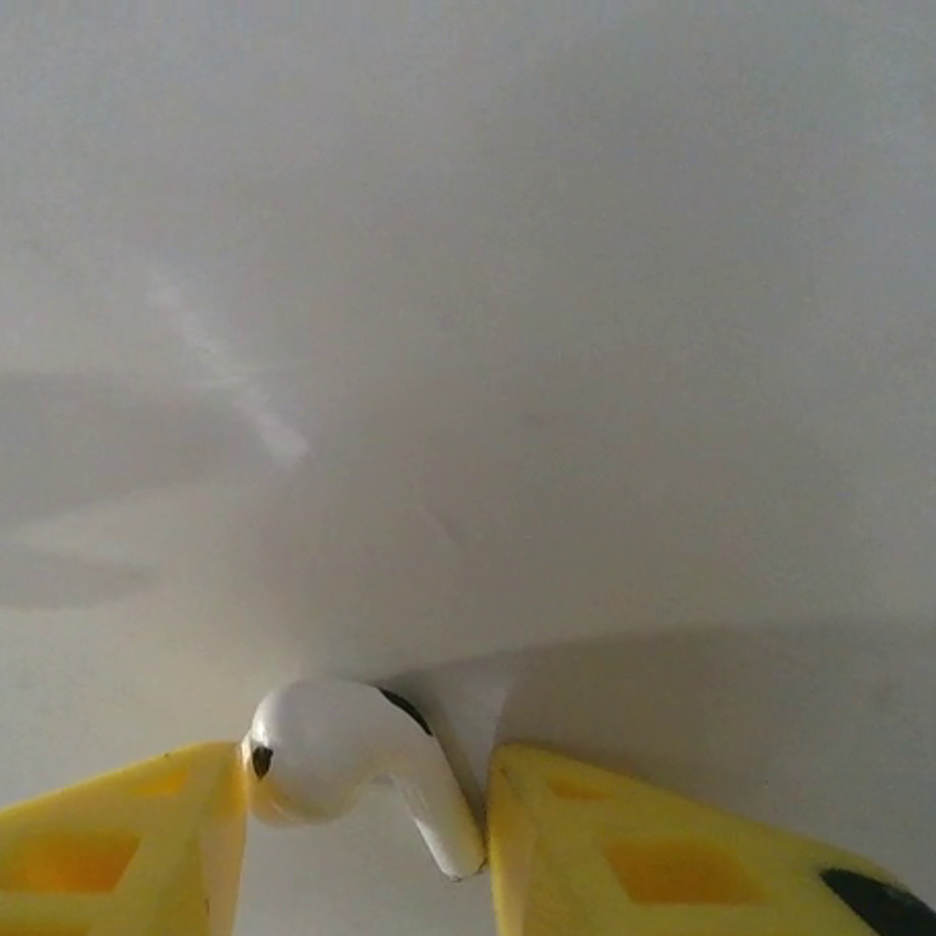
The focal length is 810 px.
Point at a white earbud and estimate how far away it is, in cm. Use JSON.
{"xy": [325, 737], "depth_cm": 8.9}
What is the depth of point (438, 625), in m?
0.09
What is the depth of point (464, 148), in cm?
7.0
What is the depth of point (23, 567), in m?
0.10
